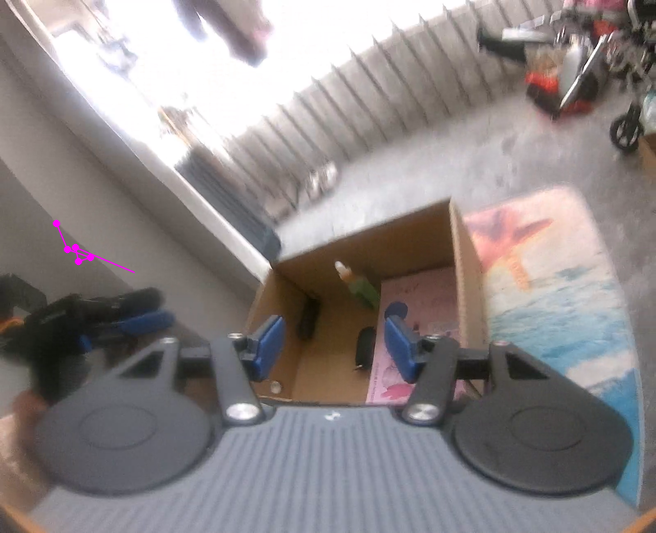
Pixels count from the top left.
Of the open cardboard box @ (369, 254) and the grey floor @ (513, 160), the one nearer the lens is the open cardboard box.
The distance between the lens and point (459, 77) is 5.1 ft.
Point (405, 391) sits 1.2 ft from the camera.
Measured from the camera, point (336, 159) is 7.2 ft away.
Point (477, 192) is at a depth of 4.0 ft.
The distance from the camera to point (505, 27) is 3.9 ft.
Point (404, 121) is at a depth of 6.2 ft.
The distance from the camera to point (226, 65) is 5.6 ft.
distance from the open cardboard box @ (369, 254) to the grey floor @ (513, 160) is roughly 3.7 ft
